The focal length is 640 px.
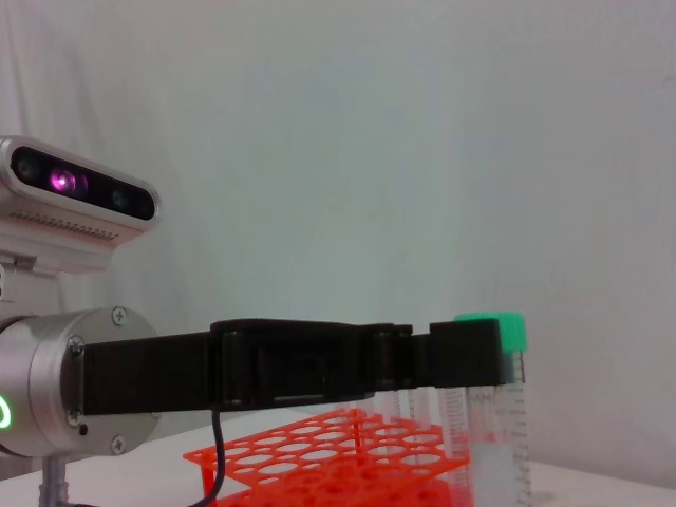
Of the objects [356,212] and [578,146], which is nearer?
[578,146]

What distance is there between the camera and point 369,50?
2.351ft

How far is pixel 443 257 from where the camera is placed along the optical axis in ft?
2.22

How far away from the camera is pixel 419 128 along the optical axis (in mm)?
678

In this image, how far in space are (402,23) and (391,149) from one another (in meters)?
0.13

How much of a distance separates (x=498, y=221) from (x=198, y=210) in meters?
0.55

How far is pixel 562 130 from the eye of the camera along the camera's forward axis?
56.3cm

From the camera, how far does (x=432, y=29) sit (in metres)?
0.65

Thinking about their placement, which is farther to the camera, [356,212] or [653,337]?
[356,212]

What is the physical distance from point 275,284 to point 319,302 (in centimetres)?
9.1

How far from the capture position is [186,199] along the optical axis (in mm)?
1032

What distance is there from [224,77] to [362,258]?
1.170 ft

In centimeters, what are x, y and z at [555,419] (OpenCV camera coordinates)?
(19.6, 15.5, 60.4)

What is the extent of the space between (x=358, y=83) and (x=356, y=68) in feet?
0.06

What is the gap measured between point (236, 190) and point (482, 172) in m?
0.42

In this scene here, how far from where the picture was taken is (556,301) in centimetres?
58.7

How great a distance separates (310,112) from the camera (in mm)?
800

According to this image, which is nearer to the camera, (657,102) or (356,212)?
(657,102)

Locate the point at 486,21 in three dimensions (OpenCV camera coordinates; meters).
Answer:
(0.133, -0.220, 0.606)

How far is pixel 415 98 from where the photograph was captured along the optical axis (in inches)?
26.69

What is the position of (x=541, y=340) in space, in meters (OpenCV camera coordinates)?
(0.184, 0.080, 0.602)
